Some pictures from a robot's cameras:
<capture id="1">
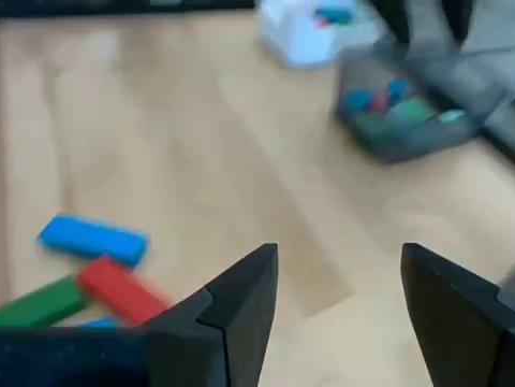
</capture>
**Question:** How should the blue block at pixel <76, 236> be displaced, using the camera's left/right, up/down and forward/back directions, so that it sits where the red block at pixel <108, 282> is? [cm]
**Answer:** right 3.7, then down 3.3, then back 2.0

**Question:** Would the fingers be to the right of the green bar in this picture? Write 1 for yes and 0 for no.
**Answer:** 1

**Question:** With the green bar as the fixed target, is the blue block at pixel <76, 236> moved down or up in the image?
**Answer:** down

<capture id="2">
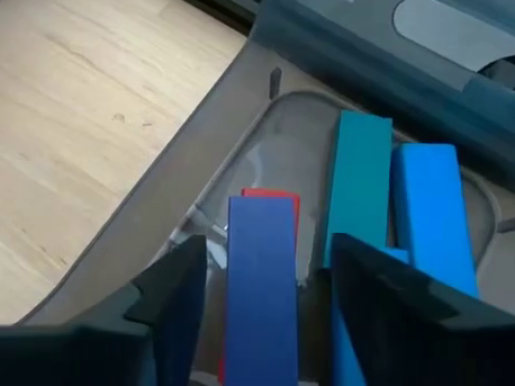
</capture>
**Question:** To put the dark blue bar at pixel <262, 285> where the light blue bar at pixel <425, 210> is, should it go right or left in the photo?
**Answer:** right

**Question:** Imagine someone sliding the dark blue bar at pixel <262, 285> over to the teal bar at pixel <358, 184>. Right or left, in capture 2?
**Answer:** right

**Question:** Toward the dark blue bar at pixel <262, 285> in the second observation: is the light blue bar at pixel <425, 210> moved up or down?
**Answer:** down

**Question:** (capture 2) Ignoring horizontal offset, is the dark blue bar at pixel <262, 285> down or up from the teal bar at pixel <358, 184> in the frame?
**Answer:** down

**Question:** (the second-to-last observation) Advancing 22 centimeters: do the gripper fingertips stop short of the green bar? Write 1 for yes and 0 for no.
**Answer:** 0

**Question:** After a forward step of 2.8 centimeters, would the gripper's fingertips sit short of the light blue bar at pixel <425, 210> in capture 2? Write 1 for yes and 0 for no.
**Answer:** 1

